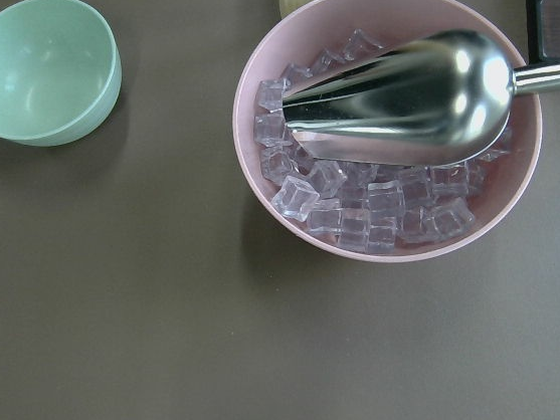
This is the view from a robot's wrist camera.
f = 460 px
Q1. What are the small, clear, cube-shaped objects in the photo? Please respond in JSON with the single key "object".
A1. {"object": "ice cubes"}

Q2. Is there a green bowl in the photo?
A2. Yes, there is a pale green bowl.

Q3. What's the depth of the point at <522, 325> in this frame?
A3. 35.1 centimetres from the camera.

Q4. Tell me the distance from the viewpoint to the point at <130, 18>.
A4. Roughly 45.6 centimetres.

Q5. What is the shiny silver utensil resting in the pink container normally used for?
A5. Scooping and transferring loose items

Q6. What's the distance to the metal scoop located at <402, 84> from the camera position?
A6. I'd estimate 29.6 centimetres.

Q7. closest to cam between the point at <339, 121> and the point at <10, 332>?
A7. The nearer one is the point at <339, 121>.

